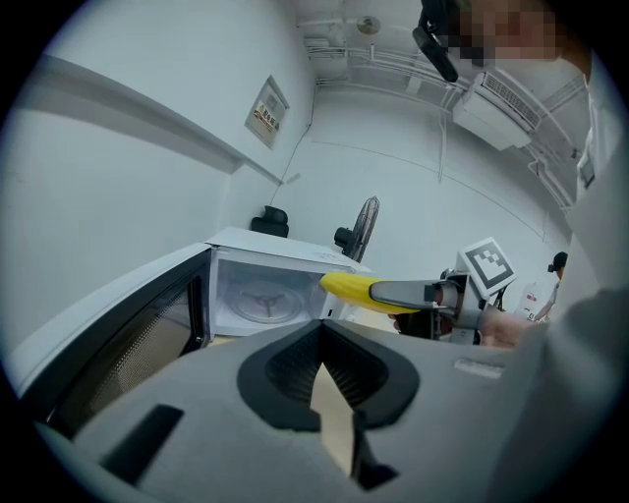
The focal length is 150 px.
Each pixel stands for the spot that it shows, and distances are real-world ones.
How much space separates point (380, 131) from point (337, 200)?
1.075 metres

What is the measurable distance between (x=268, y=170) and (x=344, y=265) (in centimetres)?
136.7

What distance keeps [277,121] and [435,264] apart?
230.8 centimetres

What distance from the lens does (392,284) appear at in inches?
6.75

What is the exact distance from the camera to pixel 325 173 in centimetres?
163.2

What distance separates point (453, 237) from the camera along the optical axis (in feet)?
4.596

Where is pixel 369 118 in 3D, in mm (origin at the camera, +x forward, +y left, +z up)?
(1471, -652, 1668)

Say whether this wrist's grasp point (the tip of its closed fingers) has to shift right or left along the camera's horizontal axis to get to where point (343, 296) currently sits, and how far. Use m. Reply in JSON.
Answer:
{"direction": "right", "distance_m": 0.031}

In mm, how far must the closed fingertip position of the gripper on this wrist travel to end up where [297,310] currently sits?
403

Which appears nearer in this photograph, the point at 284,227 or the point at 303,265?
the point at 303,265

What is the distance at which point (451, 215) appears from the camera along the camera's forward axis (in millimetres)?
1385

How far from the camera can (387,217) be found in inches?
60.70

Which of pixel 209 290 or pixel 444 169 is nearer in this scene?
pixel 209 290

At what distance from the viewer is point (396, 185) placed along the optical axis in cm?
149.1

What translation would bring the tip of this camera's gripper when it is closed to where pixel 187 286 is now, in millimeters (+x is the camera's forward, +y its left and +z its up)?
(92, 231, -10)

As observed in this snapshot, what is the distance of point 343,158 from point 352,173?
8.60 inches

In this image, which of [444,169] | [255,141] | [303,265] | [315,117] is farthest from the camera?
[315,117]

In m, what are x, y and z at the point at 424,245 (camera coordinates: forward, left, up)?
(1.486, -1.213, 0.045)

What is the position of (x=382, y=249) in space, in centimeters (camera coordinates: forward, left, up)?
(158.0, -72.6, 0.1)

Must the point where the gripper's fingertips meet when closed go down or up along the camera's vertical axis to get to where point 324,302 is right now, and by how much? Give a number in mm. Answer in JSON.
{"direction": "down", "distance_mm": 99}

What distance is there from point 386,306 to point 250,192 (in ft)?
4.763

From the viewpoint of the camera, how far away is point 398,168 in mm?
1469

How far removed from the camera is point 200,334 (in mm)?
236

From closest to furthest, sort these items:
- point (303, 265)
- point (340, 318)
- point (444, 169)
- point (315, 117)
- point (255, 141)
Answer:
point (303, 265) → point (340, 318) → point (255, 141) → point (444, 169) → point (315, 117)

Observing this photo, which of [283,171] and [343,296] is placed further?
[283,171]

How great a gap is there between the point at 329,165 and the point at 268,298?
5.399 feet

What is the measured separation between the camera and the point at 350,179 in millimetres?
1585
